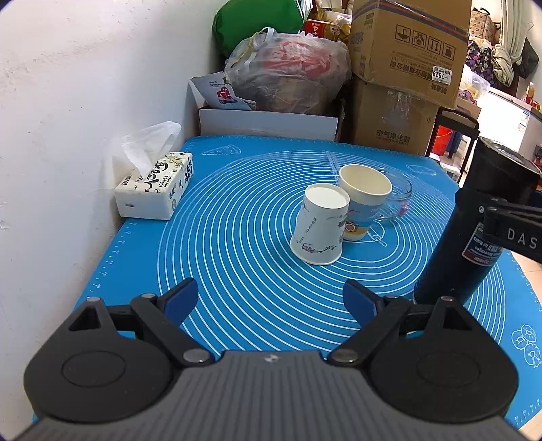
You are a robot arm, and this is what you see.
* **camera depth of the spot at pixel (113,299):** 23.6 cm
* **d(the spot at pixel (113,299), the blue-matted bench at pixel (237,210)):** 21.5 cm
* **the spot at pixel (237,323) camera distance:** 23.3 cm
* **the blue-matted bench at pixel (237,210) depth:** 37.5 cm
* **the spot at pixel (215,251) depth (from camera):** 30.7 cm
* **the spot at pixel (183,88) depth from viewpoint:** 52.8 cm
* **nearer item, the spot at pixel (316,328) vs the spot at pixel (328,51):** the spot at pixel (316,328)
